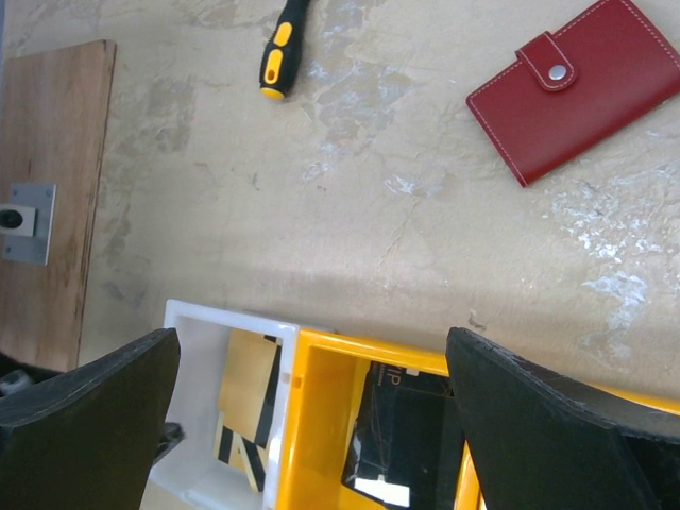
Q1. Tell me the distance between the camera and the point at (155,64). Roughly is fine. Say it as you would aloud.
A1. Forty-nine centimetres

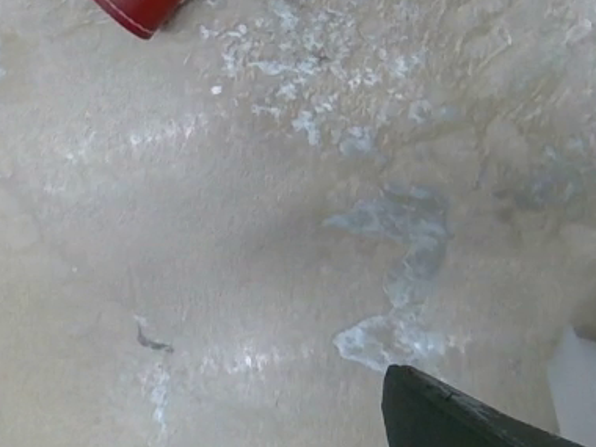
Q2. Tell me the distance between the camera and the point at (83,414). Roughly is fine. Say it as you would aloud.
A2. Twenty-three centimetres

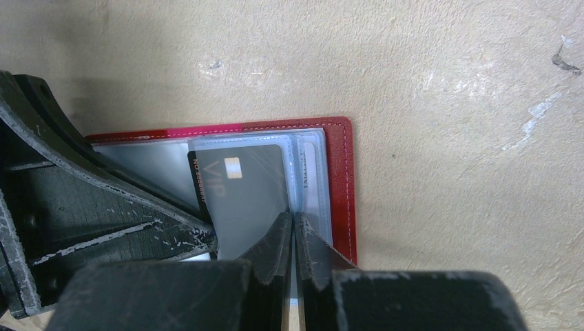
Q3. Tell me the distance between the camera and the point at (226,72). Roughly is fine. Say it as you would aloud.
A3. Sixteen centimetres

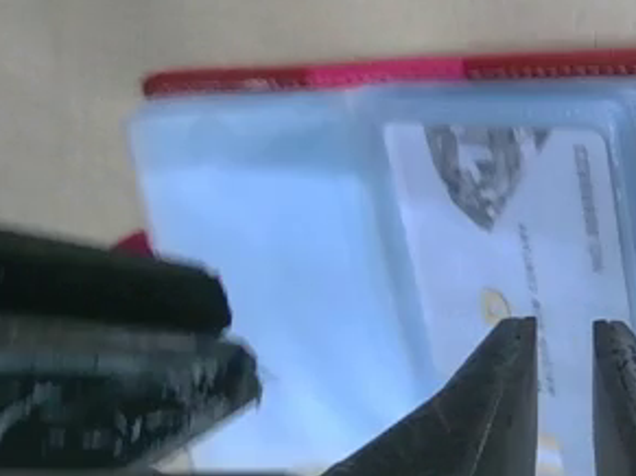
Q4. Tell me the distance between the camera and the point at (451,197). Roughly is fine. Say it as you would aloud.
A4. Nineteen centimetres

